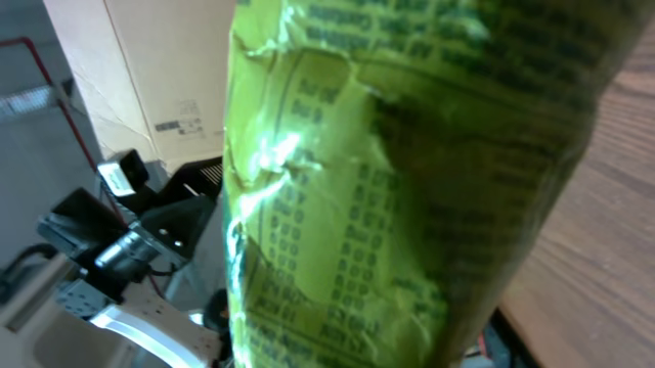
**Question:** Please report the distance between the lens and the point at (606,100). In centimeters, please.
**Answer:** About 25.2 cm.

**Question:** The point at (32,110) and the point at (141,151): which one is nearer to the camera?
**Answer:** Should be the point at (141,151).

**Question:** Looking from the camera, how much further away is the point at (116,257) than the point at (302,23), in centimeters?
**Answer:** 34.2 cm behind.

**Question:** How far away from the viewer does the point at (297,48) sit, in centimeters?
**Answer:** 6.2 cm.

**Question:** Compute the depth of the point at (35,208) in camera coordinates. In centimeters, please.
**Answer:** Somewhere near 270.3 cm.

**Question:** How far apart, point to point, are the point at (141,151) and the point at (606,100), in centimeters?
**Answer:** About 99.4 cm apart.

